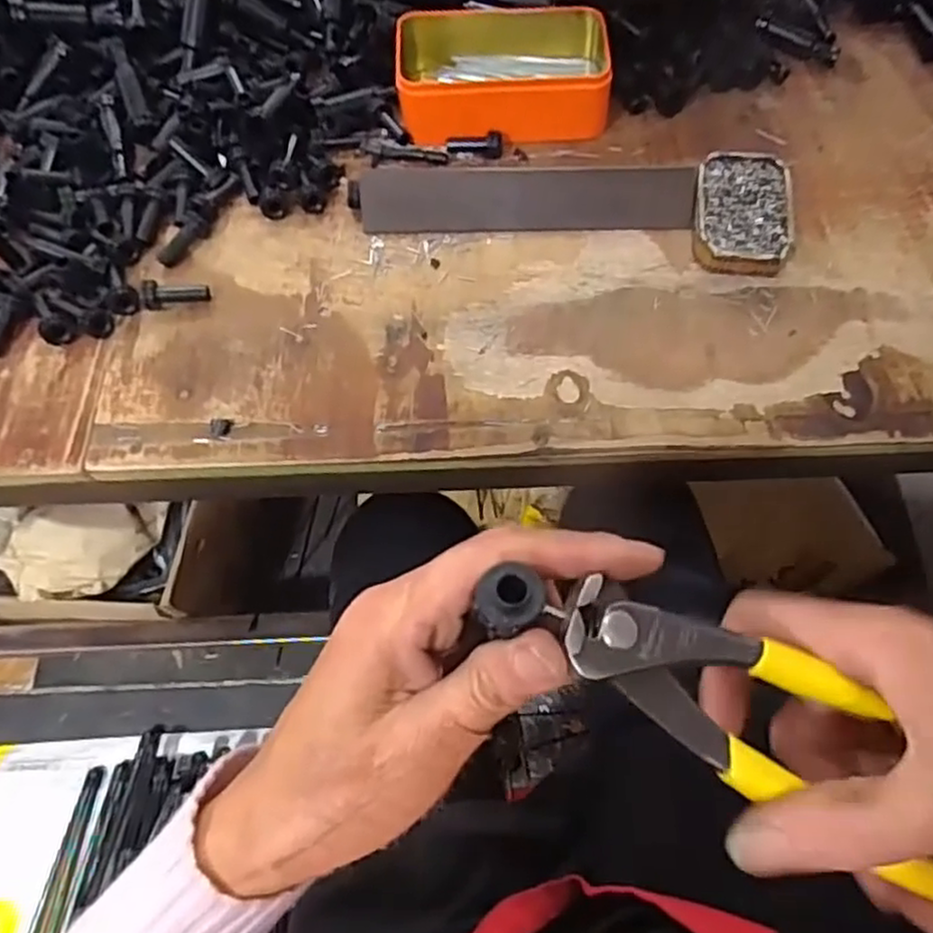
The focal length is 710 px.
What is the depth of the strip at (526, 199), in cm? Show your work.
Endpoints: (357, 199), (694, 199)
Actual size ≈ 22.4 cm
Size in the image = 694 - 357 = 337 px
Distance = focal length * actual size / size in the image = 710 * 22.4 / 337 = 47.2 cm
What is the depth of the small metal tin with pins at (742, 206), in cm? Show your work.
Endpoints: (744, 152), (745, 275)
Actual size ≈ 8.1 cm
Size in the image = sqrt((745 - 744)^2 + (275 - 152)^2) = 123 px
Distance = focal length * actual size / size in the image = 710 * 8.1 / 123 = 46.8 cm
